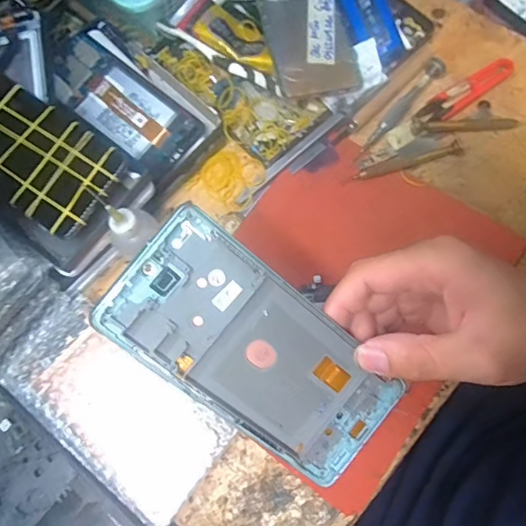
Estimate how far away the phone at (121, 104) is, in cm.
40.9
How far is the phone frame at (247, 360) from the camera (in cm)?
23.4
